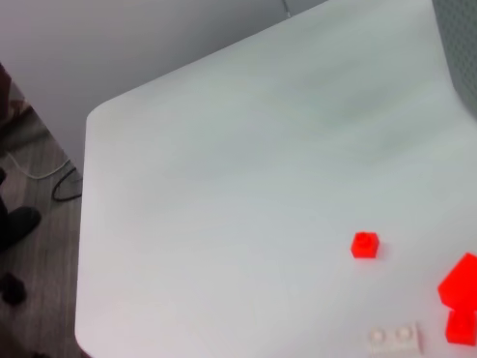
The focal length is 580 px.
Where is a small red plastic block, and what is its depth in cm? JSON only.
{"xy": [365, 244], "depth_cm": 39.8}
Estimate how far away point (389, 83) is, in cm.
56.5
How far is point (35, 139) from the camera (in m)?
2.467
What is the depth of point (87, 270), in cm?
49.6
